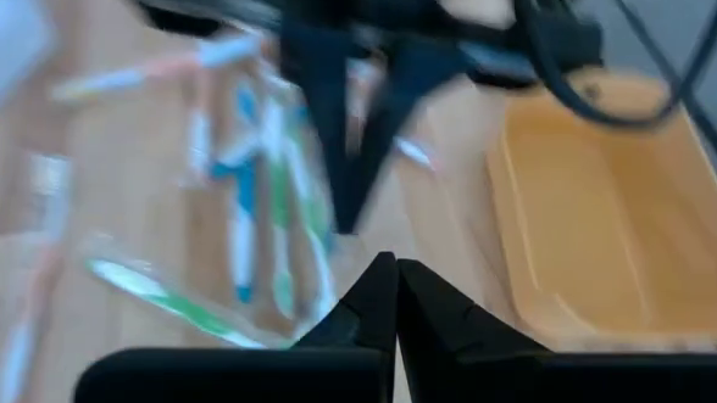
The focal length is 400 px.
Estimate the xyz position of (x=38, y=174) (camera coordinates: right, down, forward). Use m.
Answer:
(-0.245, -0.021, 0.302)

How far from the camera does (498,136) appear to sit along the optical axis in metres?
0.327

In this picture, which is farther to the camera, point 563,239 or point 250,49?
point 250,49

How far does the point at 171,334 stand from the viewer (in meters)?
0.266

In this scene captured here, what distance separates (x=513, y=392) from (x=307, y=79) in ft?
0.408

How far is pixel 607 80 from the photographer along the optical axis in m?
0.323

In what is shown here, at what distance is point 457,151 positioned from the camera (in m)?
0.363

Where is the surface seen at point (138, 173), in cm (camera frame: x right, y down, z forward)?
(-17.5, -2.2, 31.4)

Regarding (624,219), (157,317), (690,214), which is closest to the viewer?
(157,317)

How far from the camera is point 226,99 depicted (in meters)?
0.351

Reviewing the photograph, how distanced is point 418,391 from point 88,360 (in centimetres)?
26.2

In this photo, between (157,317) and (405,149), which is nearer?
(157,317)

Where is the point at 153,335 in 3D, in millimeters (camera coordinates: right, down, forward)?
(-138, 90, 264)

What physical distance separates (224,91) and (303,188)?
119 millimetres

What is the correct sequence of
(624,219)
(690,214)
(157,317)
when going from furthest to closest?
(624,219) → (690,214) → (157,317)

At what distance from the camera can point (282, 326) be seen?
277 millimetres

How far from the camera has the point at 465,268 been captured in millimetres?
314

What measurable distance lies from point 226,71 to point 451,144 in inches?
8.57

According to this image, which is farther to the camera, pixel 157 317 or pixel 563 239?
pixel 563 239

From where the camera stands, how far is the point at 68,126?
1.066ft

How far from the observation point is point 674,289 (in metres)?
0.302

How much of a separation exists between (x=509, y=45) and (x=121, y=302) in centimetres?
28.2

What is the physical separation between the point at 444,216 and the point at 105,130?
290 mm
